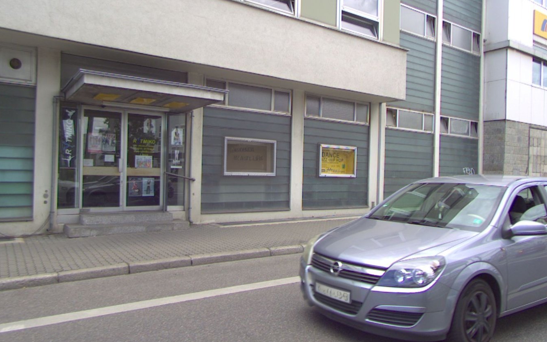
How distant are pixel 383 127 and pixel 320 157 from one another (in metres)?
2.98

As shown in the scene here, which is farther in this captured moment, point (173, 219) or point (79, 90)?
point (173, 219)

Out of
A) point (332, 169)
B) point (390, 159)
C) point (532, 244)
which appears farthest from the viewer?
point (390, 159)

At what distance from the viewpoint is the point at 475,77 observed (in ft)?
59.5

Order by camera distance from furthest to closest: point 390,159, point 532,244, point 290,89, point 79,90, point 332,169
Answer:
point 390,159, point 332,169, point 290,89, point 79,90, point 532,244

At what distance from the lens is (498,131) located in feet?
58.1

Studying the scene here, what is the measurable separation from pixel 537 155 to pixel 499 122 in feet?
11.5

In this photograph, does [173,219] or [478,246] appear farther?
[173,219]

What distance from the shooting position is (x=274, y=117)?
1153 cm

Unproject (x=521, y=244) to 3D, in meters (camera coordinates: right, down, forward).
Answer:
(2.31, 0.66, 4.01)

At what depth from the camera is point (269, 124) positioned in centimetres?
1147

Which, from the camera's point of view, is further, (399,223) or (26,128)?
(26,128)

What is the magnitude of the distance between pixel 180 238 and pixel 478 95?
1548 cm

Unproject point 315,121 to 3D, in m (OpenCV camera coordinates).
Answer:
(1.25, -1.44, 12.50)

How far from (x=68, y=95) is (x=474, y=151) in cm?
1631

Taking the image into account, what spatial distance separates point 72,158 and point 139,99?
1.90m

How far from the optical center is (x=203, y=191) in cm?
1036

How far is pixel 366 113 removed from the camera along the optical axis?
1392 cm

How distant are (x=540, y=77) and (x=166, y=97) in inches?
779

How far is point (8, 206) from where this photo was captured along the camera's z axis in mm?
7577

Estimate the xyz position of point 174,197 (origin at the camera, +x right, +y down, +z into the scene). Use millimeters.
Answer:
(-2536, 644, 10070)

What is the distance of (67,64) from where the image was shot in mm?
9110

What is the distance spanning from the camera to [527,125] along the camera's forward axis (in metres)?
19.0
